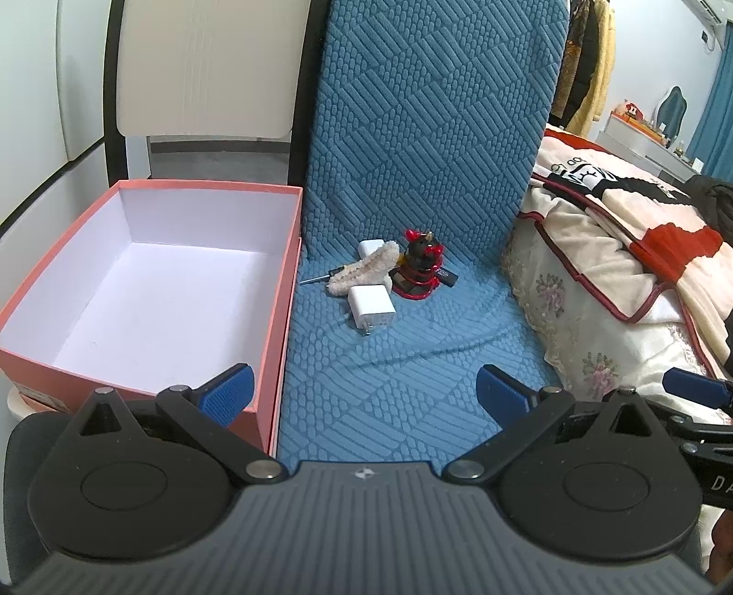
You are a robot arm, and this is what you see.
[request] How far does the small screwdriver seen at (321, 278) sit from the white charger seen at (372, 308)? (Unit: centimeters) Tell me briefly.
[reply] Estimated: 10.2 cm.
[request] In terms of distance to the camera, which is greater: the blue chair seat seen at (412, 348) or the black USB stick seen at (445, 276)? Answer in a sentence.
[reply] The black USB stick is further away.
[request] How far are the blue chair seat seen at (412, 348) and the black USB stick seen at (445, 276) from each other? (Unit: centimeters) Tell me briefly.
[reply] approx 16.5 cm
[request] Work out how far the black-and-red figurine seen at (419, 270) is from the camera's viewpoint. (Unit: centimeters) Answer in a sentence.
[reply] It's about 49.3 cm away.
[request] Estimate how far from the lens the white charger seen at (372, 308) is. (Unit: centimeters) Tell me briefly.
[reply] Close to 43.6 cm.
